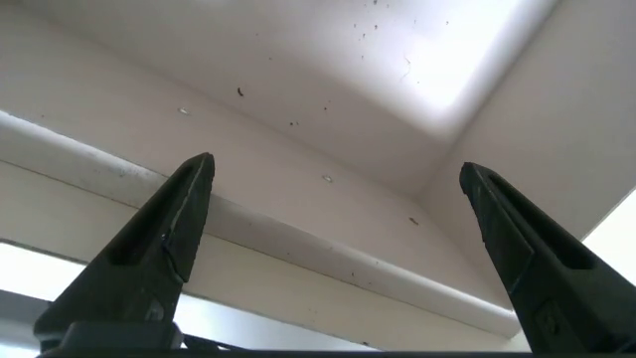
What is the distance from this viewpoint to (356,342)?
12.9cm

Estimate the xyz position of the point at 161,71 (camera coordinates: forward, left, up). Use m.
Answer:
(0.227, 0.109, 0.075)

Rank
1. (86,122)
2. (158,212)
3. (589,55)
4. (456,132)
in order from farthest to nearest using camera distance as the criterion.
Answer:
(456,132)
(589,55)
(86,122)
(158,212)

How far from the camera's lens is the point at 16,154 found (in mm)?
112

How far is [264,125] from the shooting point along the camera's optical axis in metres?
0.249

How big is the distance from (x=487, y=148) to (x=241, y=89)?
0.192m

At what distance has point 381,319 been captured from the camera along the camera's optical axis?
148 millimetres

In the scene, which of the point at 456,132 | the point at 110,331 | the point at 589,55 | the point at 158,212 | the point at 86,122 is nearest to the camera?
the point at 110,331

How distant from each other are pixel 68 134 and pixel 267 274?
91 millimetres

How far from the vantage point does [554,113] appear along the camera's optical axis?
0.210 metres

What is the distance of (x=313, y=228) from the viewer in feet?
0.497

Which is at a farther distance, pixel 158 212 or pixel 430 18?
pixel 430 18

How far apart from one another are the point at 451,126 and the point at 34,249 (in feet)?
0.922

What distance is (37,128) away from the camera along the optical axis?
0.112m

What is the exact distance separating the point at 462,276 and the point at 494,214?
104 mm

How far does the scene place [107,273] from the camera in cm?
7.3

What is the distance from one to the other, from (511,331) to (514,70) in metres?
0.192

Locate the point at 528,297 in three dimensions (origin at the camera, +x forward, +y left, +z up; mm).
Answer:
(89, -58, -33)

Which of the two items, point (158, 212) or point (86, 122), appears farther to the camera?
point (86, 122)

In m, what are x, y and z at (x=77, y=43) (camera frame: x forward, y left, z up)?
(0.195, 0.145, 0.082)

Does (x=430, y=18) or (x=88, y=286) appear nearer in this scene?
(x=88, y=286)

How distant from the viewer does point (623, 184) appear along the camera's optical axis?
0.530 ft
